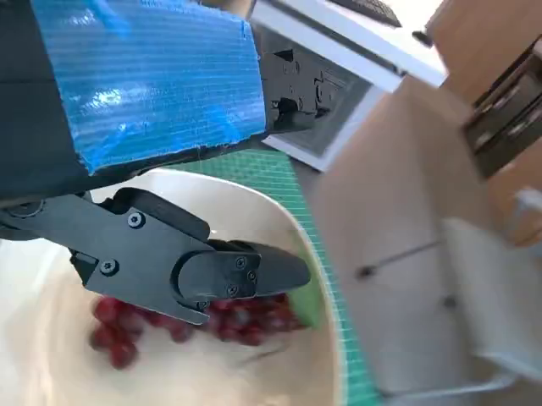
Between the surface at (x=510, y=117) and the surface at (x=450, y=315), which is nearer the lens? The surface at (x=450, y=315)
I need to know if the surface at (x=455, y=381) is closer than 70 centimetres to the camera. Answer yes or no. No
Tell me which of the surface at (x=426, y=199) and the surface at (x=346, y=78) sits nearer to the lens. The surface at (x=346, y=78)
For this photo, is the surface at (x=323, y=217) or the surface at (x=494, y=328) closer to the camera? The surface at (x=494, y=328)
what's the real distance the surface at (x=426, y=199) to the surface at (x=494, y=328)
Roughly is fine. 151 centimetres
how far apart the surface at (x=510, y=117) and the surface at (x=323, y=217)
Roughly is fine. 213 centimetres
